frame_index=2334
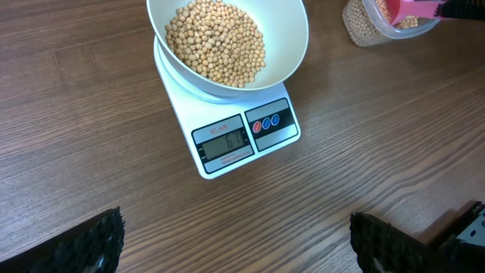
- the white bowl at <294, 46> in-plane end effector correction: 0.058 m to the right, 0.042 m up
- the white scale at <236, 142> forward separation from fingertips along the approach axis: 0.203 m
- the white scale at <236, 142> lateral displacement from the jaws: 0.008 m to the left
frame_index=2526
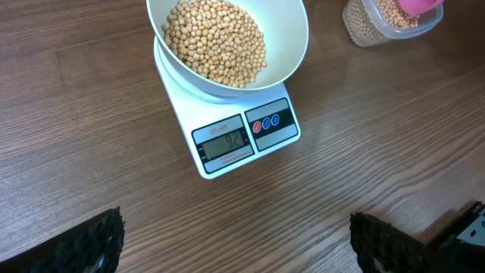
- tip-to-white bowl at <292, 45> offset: 0.057 m to the right, 0.042 m up, 0.229 m forward
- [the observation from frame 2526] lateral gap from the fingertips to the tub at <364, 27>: 0.194 m to the right
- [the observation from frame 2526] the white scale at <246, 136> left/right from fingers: 0.005 m to the right
